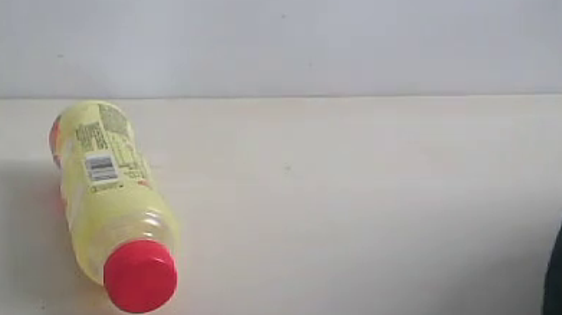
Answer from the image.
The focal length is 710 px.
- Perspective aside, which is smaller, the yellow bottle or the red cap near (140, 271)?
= red cap
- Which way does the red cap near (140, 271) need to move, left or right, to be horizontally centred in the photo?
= right
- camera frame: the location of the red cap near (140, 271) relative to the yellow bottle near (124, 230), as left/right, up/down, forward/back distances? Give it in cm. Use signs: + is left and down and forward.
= [-1.0, 2.0, -1.4]
